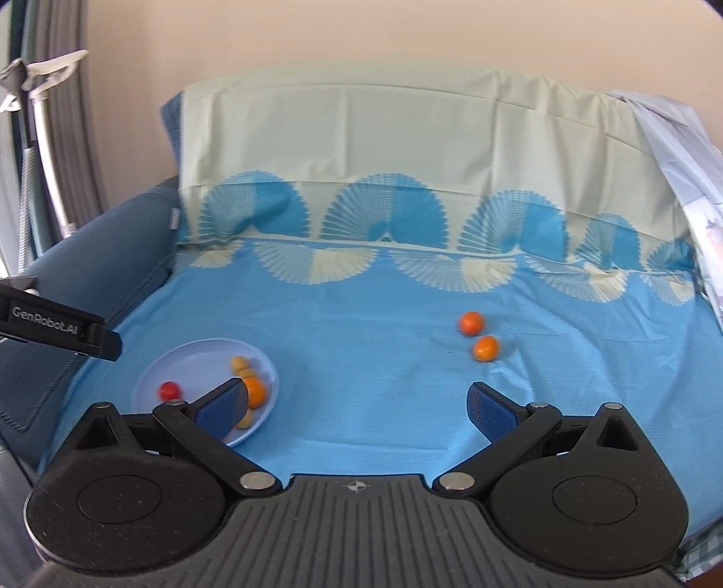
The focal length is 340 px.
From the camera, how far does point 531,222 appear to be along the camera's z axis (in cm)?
64.4

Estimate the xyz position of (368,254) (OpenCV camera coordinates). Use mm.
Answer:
(19, -101, 679)

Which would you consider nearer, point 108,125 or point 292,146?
point 292,146

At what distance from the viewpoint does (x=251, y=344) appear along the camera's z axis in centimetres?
47.7

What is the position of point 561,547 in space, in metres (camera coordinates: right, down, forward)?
(0.031, 0.038, 0.035)

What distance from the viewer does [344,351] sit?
46.7 centimetres

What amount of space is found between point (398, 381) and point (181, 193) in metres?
0.62

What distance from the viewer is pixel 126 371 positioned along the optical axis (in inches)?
16.22

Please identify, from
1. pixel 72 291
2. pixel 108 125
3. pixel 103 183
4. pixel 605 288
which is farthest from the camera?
pixel 103 183

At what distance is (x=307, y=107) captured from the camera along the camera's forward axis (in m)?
0.60

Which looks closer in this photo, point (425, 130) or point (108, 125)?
point (425, 130)

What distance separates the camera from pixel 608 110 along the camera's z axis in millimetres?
536

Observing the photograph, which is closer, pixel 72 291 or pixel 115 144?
pixel 72 291

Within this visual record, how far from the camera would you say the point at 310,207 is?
2.219 ft

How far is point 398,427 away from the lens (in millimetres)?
360

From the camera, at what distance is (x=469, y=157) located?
2.039ft

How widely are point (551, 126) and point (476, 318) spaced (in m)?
0.47

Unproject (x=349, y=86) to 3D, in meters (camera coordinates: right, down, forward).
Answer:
(-0.018, -0.438, 0.579)

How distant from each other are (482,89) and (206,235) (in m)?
0.67

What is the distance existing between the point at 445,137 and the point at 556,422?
659mm

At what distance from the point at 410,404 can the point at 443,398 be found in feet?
0.14

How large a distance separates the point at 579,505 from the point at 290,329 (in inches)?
19.05

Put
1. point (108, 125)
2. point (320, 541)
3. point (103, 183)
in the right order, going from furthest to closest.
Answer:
1. point (103, 183)
2. point (108, 125)
3. point (320, 541)
